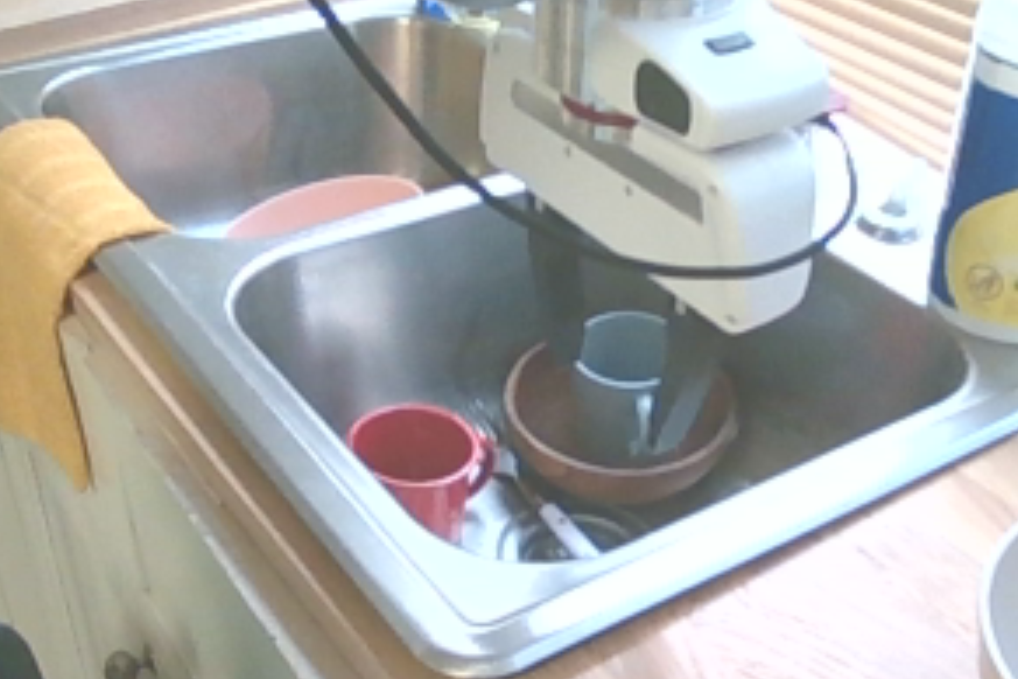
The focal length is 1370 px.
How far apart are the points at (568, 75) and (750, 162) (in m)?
0.085
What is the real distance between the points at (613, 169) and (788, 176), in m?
0.090
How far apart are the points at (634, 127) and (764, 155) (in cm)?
6.4
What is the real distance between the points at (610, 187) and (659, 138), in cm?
6.2
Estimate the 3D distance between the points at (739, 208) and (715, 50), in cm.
6.1
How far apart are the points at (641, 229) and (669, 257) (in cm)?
2.0
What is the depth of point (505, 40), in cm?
63.2
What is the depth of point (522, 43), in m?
0.620
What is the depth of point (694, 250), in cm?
56.0
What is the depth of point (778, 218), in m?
0.531
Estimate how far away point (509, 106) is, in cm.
64.9
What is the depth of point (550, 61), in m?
0.558
